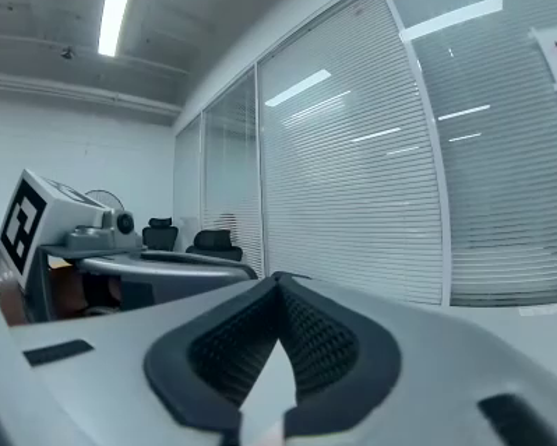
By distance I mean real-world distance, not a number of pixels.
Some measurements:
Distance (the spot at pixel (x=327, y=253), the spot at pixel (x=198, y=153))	190.1 cm
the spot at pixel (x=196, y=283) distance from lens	11.3 cm
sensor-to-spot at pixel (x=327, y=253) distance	113.0 cm
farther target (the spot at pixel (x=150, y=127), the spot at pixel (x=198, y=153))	The spot at pixel (x=150, y=127)
